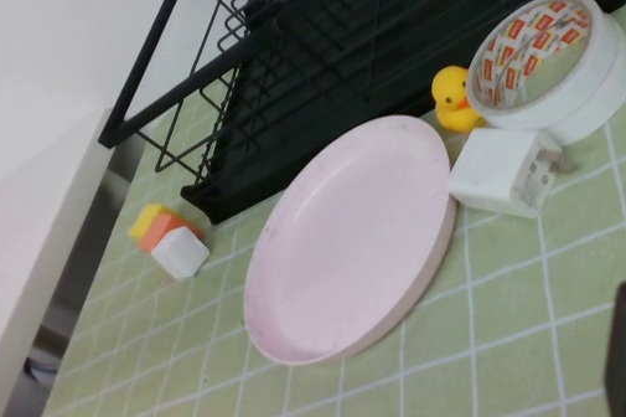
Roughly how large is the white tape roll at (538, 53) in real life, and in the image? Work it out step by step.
True size ≈ 8.7 cm
Edge pixels: (498, 127), (609, 16)
Apparent size = √((609 - 498)² + (127 - 16)²) = 157 px
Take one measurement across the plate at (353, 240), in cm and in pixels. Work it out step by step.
True size ≈ 17.9 cm
Edge pixels: (268, 357), (436, 132)
Apparent size = √((436 - 268)² + (357 - 132)²) = 281 px
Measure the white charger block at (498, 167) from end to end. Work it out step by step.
True size ≈ 5.6 cm
Edge pixels: (458, 160), (554, 178)
Apparent size = √((554 - 458)² + (178 - 160)²) = 98 px
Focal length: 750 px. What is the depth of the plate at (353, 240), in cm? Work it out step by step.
Distance from the camera = focal length × true size / apparent size = 750 × 17.9 / 281 = 47.8 cm
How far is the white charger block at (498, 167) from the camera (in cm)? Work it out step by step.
Distance from the camera = focal length × true size / apparent size = 750 × 5.6 / 98 = 42.9 cm
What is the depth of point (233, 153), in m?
0.672
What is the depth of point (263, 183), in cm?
61.1
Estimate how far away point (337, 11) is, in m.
0.683
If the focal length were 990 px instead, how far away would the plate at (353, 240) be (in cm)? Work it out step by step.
Distance from the camera = focal length × true size / apparent size = 990 × 17.9 / 281 = 63.1 cm
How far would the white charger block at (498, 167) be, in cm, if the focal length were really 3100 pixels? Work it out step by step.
Distance from the camera = focal length × true size / apparent size = 3100 × 5.6 / 98 = 177.1 cm
